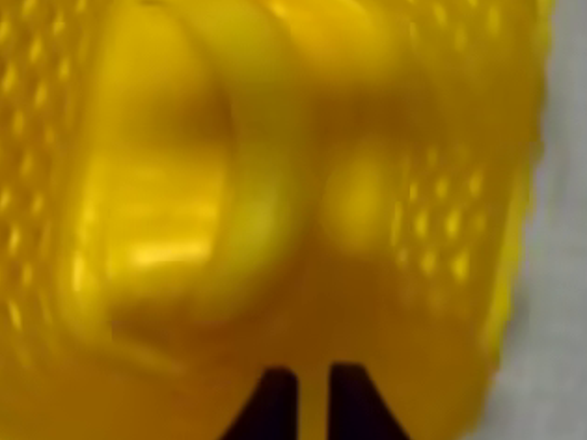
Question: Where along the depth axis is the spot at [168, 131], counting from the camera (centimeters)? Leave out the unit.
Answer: 29.1

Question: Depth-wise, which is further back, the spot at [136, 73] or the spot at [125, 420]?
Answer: spot at [136, 73]

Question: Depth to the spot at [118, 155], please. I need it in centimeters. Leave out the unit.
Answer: 28.8

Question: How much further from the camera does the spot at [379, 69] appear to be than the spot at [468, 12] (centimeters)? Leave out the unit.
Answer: 4.9

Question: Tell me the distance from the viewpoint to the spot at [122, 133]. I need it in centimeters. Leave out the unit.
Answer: 28.9

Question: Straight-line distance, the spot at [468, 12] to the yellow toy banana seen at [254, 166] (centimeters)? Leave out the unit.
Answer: 10.4

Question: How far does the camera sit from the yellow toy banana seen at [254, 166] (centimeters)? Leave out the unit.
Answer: 29.0

